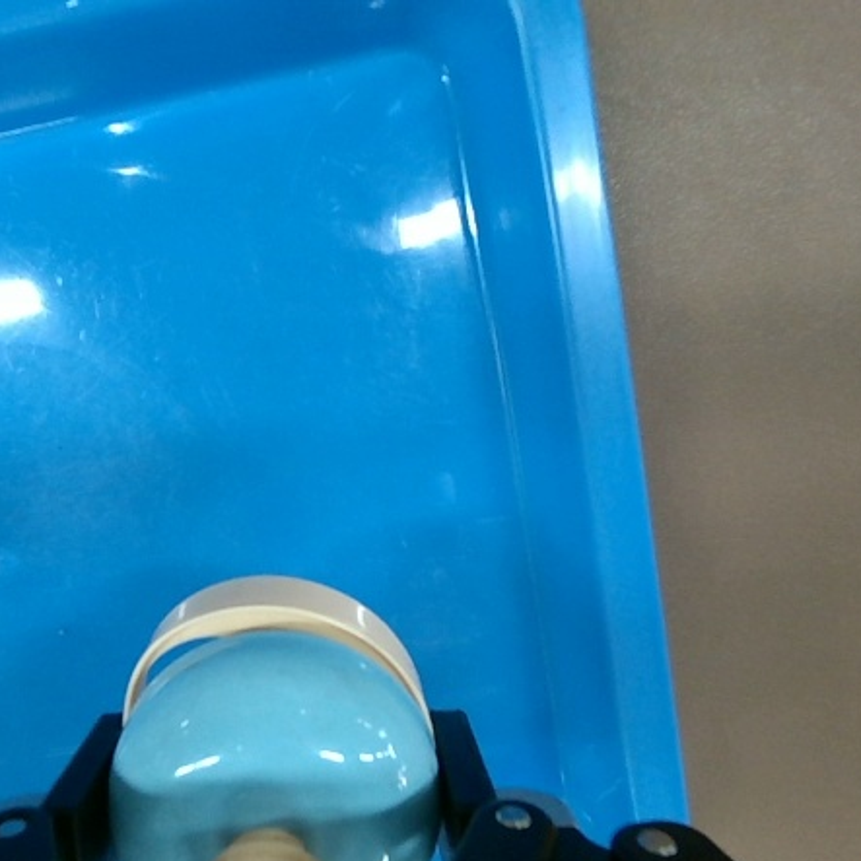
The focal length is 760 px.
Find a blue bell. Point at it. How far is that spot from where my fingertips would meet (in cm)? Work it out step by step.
Where the fingertips would meet: at (281, 743), depth ≈ 16.4 cm
Blue bell: at (280, 780), depth ≈ 11.4 cm
Ahead = object depth − fingertip depth = 11.4 − 16.4 = -5.0 cm
Right of the fingertips ≈ 0.3 cm
Down from the fingertips ≈ -1.2 cm
Distance = √(ahead² + right² + down²) = √((-5.0)² + 0.3² + (-1.2)²) = 5.2 cm
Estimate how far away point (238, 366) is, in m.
0.197
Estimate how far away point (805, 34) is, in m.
0.184
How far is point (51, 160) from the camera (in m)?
0.189
